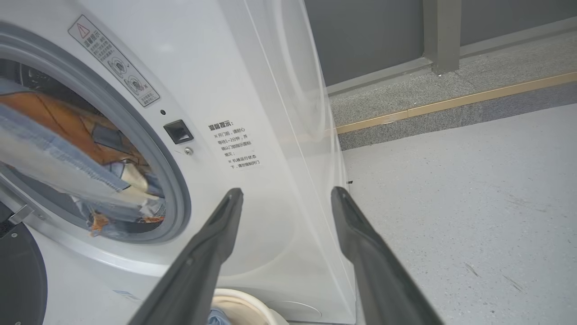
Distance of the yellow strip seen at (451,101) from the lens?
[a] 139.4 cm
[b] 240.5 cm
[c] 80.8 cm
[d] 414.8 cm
c
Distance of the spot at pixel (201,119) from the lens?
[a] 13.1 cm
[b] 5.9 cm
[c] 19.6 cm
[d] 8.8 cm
c
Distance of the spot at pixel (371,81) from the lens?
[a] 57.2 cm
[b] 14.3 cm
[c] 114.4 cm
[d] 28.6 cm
c
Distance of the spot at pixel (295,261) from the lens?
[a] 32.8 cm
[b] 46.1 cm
a
